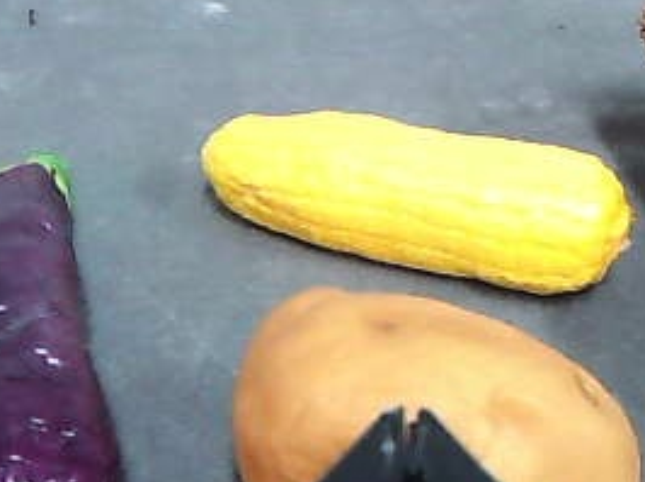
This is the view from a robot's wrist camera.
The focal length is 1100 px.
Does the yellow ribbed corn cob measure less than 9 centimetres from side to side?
Yes.

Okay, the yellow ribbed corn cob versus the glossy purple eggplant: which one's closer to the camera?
glossy purple eggplant

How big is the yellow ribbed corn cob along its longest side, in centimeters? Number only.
14

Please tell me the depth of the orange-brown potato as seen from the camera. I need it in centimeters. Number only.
23

